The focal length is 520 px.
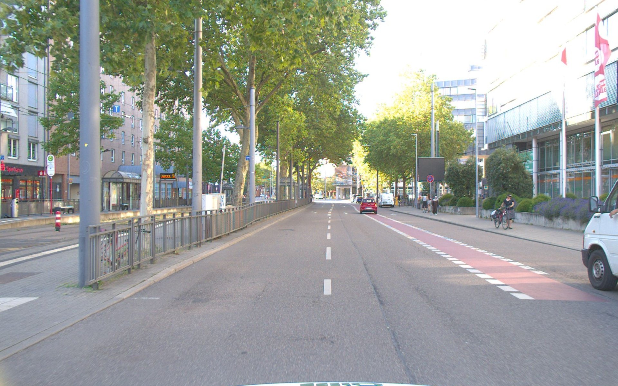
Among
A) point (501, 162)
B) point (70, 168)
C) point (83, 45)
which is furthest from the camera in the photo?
point (70, 168)

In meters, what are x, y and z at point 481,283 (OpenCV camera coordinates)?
(2.98, 1.58, 9.23)

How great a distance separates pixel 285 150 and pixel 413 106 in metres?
33.8

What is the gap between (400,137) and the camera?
262ft

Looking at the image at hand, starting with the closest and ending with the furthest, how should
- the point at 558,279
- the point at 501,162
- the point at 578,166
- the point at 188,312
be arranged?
the point at 188,312 → the point at 558,279 → the point at 501,162 → the point at 578,166

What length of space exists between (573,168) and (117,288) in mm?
42229

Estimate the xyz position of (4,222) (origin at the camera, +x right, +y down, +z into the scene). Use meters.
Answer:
(-14.76, 1.50, 24.77)

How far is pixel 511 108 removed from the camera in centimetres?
5159

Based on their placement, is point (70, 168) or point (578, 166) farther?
point (70, 168)

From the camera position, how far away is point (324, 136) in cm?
5678

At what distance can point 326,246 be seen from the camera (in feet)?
50.9

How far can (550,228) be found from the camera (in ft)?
76.9

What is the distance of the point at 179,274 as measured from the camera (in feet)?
32.4

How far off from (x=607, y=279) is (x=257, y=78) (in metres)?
32.4

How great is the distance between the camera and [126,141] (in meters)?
77.4

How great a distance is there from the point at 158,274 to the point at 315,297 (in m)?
3.34

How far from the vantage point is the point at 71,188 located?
65190 millimetres

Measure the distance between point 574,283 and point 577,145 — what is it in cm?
3946

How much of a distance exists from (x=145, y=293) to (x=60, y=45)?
4320 millimetres

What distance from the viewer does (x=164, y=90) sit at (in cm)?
3652

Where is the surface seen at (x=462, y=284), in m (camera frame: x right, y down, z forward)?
(2.60, 1.58, 9.12)

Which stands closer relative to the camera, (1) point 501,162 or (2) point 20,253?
(2) point 20,253

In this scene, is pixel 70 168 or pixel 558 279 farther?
pixel 70 168
